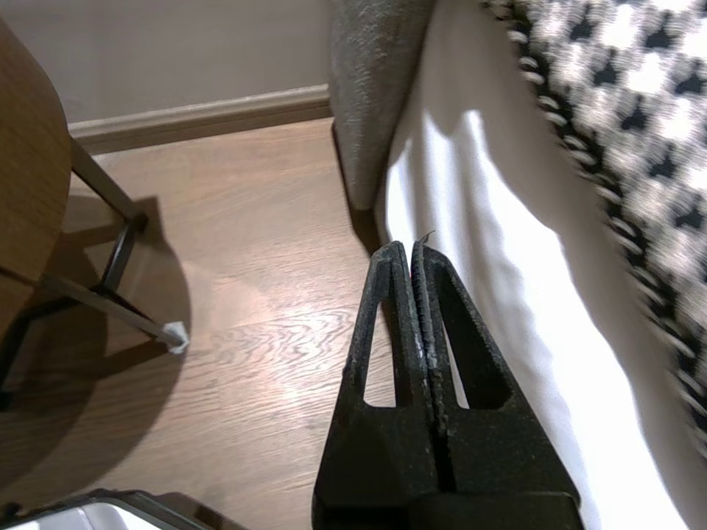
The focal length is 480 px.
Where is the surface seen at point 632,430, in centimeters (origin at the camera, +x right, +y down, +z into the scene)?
(12.7, 7.5, 20.9)

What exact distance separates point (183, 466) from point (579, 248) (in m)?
0.756

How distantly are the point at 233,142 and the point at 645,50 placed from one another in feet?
3.080

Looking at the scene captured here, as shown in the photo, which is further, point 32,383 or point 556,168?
point 32,383

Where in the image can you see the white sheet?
(493, 244)

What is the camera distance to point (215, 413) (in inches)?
31.74

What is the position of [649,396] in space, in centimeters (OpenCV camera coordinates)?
(13.1, 5.8, 20.3)

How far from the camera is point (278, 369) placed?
83.2 centimetres

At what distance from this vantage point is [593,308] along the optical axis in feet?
0.734

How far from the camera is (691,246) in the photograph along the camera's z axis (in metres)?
0.162

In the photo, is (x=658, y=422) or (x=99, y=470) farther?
(x=99, y=470)

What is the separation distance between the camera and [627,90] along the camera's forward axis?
0.561 ft

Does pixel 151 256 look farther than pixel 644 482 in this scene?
Yes

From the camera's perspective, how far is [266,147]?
3.294ft

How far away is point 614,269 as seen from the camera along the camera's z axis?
0.213m

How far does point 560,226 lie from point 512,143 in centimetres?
5.4

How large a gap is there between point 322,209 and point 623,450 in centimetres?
78.5

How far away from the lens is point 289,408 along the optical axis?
80.9cm
